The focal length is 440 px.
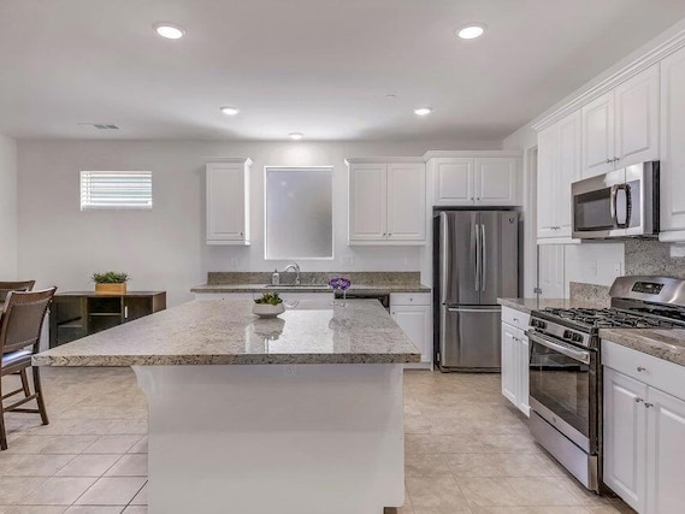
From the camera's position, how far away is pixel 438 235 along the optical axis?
477 cm

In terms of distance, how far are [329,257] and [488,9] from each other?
336 centimetres

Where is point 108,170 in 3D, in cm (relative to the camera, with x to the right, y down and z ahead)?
(-281, -104, 519)

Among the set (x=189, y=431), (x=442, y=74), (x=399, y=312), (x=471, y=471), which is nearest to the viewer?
(x=189, y=431)

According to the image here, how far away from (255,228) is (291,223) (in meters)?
0.44

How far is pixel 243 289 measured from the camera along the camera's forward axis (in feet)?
15.2

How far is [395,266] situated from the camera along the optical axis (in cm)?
526

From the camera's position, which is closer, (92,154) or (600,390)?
(600,390)

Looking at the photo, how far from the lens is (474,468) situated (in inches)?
102

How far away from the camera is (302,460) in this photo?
1928 millimetres

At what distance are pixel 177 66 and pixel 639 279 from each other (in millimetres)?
3380

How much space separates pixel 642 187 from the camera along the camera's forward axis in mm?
2306

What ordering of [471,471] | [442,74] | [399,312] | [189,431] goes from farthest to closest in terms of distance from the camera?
[399,312], [442,74], [471,471], [189,431]

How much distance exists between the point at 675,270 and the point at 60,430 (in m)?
4.15

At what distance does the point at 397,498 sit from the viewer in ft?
6.41

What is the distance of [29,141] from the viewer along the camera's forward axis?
513cm

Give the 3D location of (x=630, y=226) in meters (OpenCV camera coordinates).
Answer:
(1.56, -0.16, 2.39)

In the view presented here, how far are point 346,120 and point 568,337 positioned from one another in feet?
9.66

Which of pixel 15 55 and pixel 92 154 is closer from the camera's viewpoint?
pixel 15 55

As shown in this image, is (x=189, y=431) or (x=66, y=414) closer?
(x=189, y=431)

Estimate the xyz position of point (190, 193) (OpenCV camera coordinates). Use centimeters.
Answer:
(-183, -77, 521)

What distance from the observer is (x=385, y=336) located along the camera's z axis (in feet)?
6.46

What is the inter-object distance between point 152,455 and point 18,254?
180 inches
